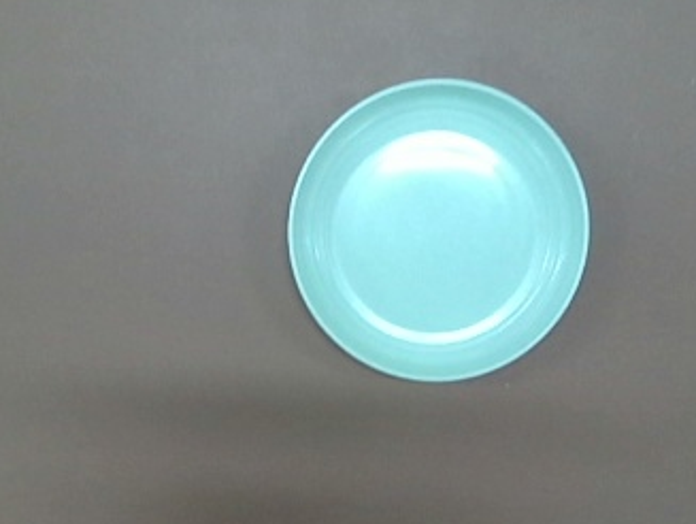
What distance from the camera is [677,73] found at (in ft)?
1.87

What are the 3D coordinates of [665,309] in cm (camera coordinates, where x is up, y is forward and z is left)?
(-3.4, 57.9, -22.1)

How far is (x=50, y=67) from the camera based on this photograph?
1.857ft

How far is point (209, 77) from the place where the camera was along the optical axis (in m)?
0.57

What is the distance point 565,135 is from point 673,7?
0.11m

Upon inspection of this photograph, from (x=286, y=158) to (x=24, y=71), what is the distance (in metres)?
0.19

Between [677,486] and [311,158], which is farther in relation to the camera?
[677,486]

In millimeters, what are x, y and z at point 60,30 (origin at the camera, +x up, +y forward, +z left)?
(154, 565, 193)

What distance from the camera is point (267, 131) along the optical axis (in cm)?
57.0

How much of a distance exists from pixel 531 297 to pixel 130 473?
310 millimetres

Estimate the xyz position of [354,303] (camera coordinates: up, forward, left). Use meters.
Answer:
(-0.029, 0.566, -0.004)

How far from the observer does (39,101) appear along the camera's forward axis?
0.57 metres

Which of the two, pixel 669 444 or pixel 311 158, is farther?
pixel 669 444

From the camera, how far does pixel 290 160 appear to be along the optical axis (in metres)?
0.57

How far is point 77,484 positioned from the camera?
58.3cm

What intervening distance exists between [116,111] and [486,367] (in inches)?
12.00

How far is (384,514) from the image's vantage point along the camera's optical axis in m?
0.58

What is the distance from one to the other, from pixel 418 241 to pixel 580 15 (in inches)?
7.19

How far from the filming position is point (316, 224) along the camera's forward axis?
55.8 cm

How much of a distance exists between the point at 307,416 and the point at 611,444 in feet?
0.72

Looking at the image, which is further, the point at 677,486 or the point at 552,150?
the point at 677,486
